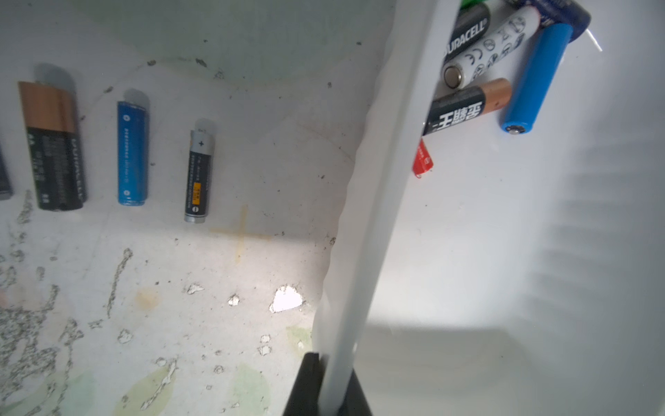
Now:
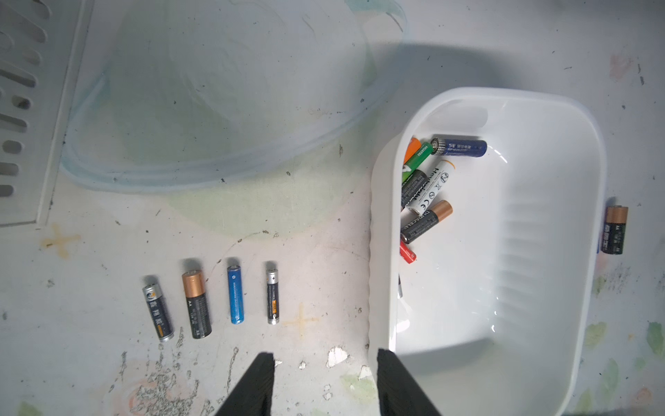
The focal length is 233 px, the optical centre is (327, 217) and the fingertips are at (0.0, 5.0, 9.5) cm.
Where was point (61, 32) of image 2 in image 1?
out of view
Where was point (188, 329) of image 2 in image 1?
[33, 192]
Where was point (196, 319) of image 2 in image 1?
[43, 172]
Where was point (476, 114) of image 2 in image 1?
out of view
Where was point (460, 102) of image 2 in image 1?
out of view
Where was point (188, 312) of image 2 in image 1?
[30, 158]
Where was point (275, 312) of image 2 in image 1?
[198, 205]
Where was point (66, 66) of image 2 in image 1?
out of view
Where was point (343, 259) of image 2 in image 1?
[324, 154]
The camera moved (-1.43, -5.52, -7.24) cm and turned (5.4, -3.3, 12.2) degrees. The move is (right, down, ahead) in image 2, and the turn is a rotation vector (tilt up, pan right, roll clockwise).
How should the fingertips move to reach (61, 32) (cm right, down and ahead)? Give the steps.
Same point in image 1: out of view, so can't triangulate
Depth: about 14.1 cm
Right of the camera: about -16.0 cm
Down from the camera: about -10.5 cm
From the fingertips = (right, down, depth) - fingertips = (-16.0, -10.5, 14.1) - (0.0, 5.0, 9.5) = (-16.0, -15.5, 4.6) cm
Would the fingertips close on that exact spot? no
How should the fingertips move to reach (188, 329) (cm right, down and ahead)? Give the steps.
Same point in image 1: (33, 192)
Lens distortion: small
Corrected for the turn = (33, 192) rotated by (-5.4, 3.3, -12.2) degrees = (67, 272)
Disparity in x = 67 - 188 = -121 px
Pixels from centre = 67 - 327 = -260 px
Depth = (focal length * move right - pixels from centre * move ahead) / disparity = (233 * (-1.43) - (-260) * (-7.24)) / (-121) = (-333.19 - 1882.4) / (-121) = -2215.59 / (-121) = 18.3 cm
Right of the camera: about -10.8 cm
Down from the camera: about 8.2 cm
From the fingertips = (right, down, depth) - fingertips = (-10.8, 8.2, 18.3) - (0.0, 5.0, 9.5) = (-10.8, 3.2, 8.8) cm
Would the fingertips close on that exact spot? no
